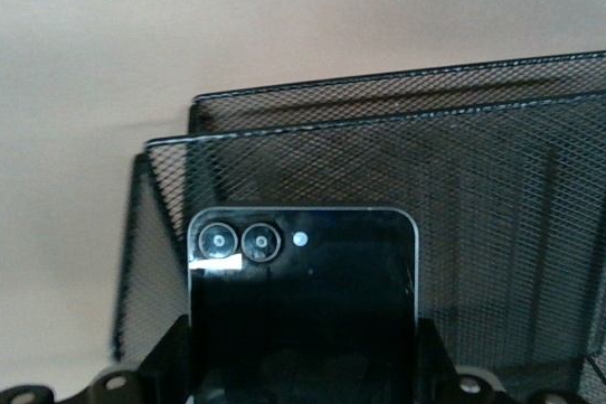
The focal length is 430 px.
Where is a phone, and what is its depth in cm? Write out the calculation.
Position in the image: (304, 292)
Endpoints: (191, 324), (416, 324)
Size in the image = 416 - 191 = 225 px
Actual size: about 7.2 cm
Depth = focal length * actual size / size in the image = 430 * 7.2 / 225 = 13.8 cm
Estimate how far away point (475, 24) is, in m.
0.22
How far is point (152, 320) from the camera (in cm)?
15.9
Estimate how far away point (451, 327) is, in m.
0.30
